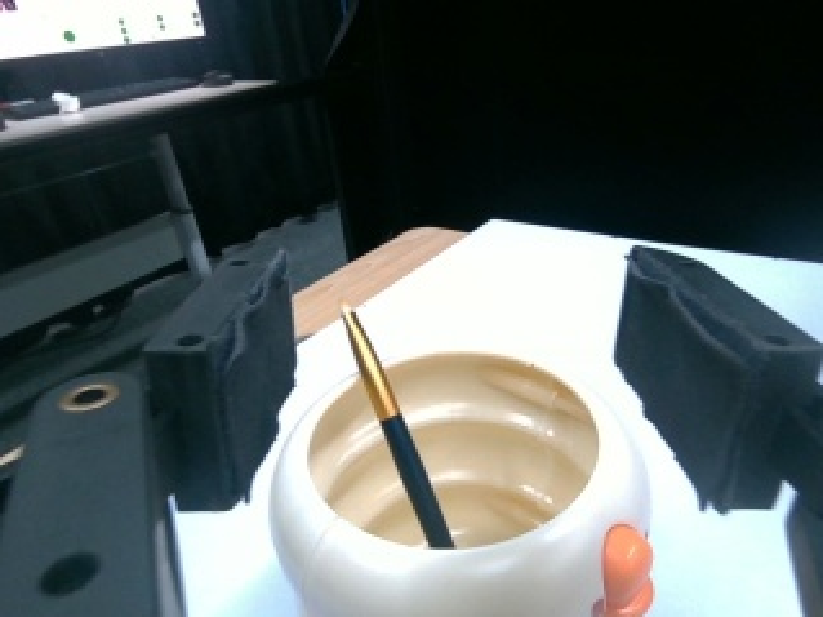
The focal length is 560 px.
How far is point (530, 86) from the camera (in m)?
0.928
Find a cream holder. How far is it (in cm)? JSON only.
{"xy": [527, 453], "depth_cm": 19.5}
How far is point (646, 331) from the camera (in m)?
0.108
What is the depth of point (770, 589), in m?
0.208
